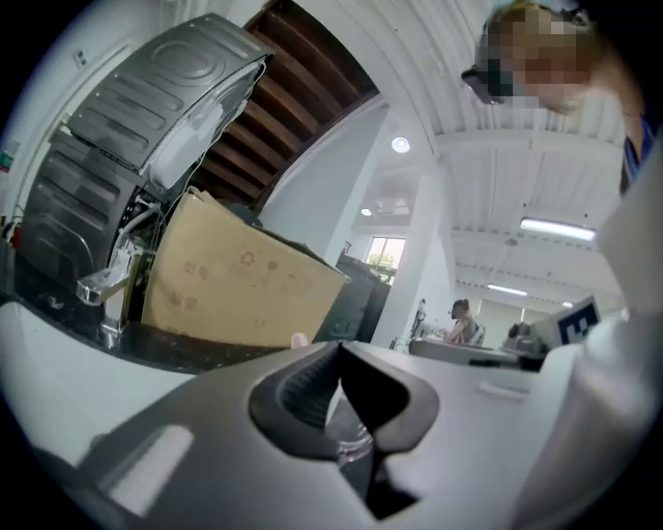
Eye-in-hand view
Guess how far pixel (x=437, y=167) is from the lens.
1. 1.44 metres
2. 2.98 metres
1

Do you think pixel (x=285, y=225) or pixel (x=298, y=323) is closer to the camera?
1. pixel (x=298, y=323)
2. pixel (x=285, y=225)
1

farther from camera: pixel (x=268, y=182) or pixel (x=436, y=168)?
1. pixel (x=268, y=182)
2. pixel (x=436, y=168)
1

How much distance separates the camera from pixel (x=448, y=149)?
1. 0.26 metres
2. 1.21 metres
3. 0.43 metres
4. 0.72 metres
2

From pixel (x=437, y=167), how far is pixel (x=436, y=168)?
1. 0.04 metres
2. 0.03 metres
1

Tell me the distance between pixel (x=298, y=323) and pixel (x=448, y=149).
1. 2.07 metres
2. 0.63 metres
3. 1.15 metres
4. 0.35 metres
1

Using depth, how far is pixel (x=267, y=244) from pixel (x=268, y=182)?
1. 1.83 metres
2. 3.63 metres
1

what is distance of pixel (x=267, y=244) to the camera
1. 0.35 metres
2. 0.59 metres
1

